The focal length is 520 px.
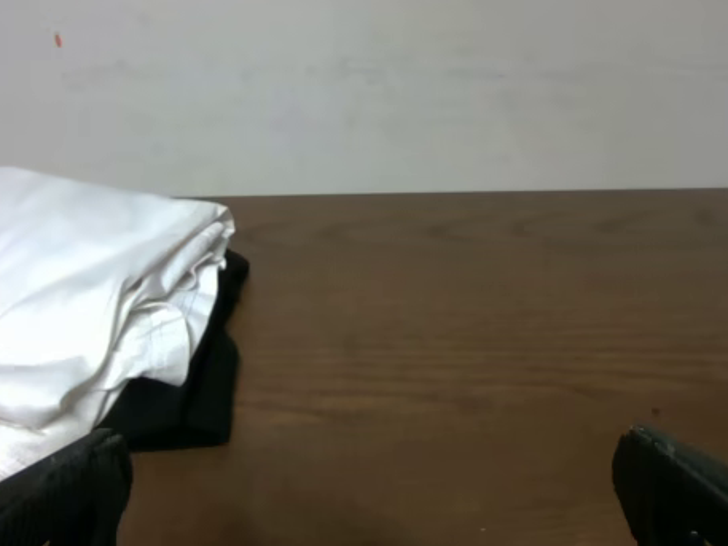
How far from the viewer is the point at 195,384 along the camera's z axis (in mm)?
311

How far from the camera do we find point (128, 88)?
1.743ft

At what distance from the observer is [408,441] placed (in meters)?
0.31

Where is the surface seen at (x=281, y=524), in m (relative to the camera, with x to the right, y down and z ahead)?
(-0.042, 0.127, 0.260)

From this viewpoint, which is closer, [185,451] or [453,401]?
[185,451]

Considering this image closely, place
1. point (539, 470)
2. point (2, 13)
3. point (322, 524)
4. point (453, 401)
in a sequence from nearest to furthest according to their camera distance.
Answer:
point (322, 524) → point (539, 470) → point (453, 401) → point (2, 13)

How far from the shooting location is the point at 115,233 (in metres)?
0.35

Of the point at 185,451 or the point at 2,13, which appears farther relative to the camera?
the point at 2,13

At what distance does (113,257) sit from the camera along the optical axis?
329 millimetres

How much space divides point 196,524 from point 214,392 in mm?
78

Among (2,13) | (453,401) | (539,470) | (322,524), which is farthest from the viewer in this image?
(2,13)

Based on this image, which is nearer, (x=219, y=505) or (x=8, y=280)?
(x=219, y=505)

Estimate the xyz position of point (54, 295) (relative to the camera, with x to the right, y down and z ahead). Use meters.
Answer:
(-0.177, 0.013, 0.298)

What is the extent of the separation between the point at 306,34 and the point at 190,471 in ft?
1.41

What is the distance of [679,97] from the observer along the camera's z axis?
616 millimetres

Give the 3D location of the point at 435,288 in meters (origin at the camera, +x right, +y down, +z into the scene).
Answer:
(0.062, 0.014, 0.450)

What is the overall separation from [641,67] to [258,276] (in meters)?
0.50

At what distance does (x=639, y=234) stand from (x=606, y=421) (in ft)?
1.00

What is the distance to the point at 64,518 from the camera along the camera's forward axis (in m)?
0.08

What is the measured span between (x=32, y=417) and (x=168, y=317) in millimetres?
86

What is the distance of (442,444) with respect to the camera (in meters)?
0.30

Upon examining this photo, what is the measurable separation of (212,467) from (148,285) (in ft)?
0.37

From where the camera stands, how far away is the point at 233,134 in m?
0.57
